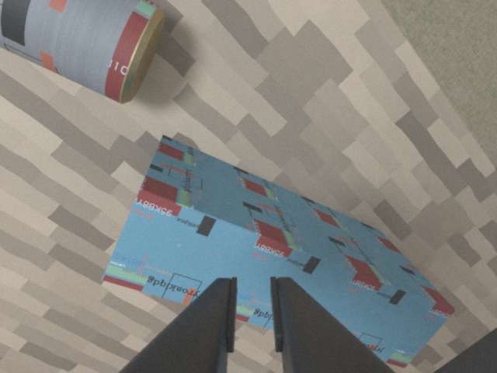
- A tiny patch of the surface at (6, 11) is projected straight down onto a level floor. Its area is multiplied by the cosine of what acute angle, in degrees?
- 13°.
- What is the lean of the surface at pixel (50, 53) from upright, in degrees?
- 56°.
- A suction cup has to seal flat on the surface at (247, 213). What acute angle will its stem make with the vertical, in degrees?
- 90°.
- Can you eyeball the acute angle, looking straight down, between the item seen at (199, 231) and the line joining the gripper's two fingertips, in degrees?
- 28°.
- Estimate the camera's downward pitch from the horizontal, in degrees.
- 65°.
